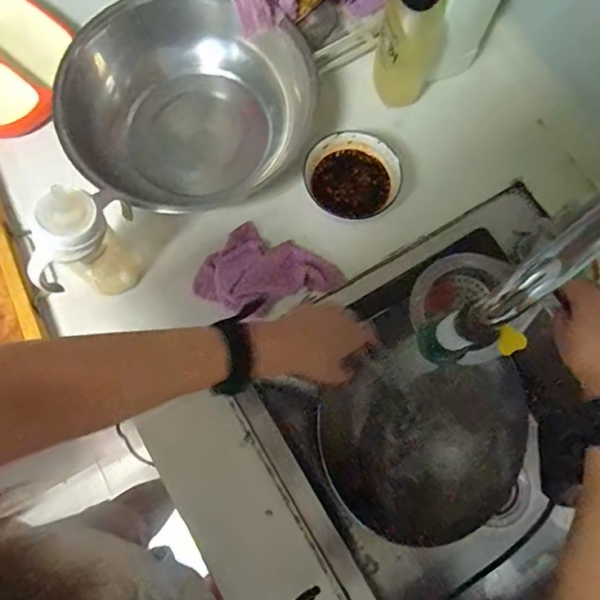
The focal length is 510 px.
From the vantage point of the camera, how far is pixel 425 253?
0.631 meters

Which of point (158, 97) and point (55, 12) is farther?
point (55, 12)

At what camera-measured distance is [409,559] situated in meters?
0.739

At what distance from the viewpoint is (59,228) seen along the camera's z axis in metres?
0.457

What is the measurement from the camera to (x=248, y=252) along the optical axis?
0.587 metres

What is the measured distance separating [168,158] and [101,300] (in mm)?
203

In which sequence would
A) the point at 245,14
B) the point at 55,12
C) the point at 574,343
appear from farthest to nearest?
the point at 55,12 → the point at 245,14 → the point at 574,343

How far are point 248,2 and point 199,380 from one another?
44.1 centimetres

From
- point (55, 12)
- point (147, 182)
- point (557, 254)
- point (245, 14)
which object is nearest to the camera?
point (557, 254)

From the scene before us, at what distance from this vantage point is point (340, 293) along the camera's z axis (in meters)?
0.614

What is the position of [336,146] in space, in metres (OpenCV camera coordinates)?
(0.044, -0.184, 0.612)

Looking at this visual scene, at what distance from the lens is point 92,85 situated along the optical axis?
1.986ft

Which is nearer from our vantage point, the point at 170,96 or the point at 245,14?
the point at 245,14

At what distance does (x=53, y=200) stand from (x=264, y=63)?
0.327m

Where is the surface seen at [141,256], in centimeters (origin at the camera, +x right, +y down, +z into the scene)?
(-19.3, -5.3, 62.2)

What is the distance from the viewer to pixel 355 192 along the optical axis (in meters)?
0.617

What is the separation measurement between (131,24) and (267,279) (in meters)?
0.370

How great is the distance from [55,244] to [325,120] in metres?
0.350

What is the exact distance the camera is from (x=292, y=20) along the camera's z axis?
62.6 cm

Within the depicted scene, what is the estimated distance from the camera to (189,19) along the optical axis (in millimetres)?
653

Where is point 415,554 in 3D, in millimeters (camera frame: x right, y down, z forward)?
(168, 369, 740)

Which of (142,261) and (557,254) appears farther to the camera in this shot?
(142,261)
